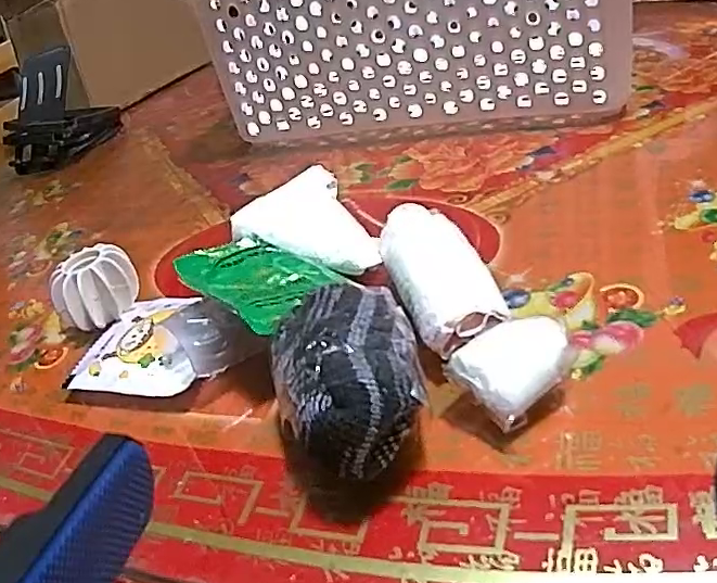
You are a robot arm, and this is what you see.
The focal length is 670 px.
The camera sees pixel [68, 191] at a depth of 441mm.
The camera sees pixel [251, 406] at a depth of 216mm.
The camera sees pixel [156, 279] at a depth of 300mm.
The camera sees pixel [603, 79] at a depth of 327mm.
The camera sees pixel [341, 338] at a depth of 173mm.
